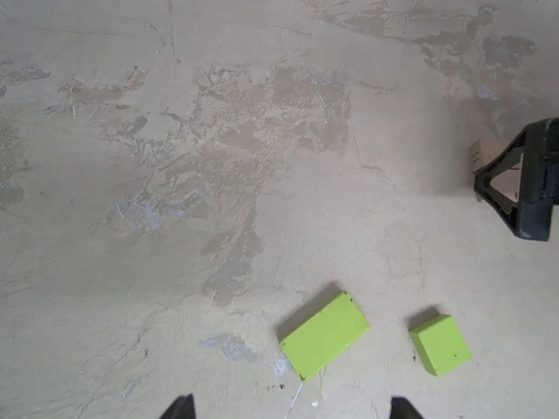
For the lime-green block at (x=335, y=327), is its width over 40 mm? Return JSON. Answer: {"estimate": false}
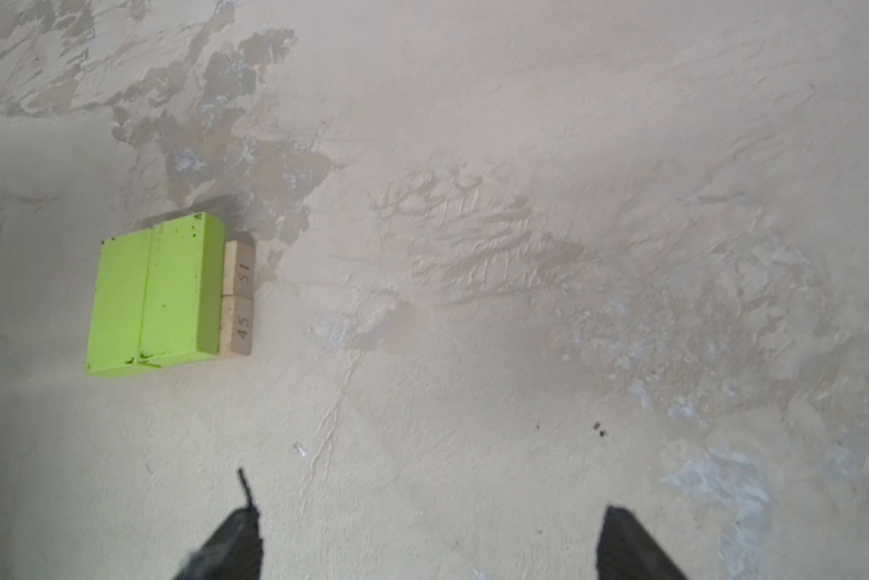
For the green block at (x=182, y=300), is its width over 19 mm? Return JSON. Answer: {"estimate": true}
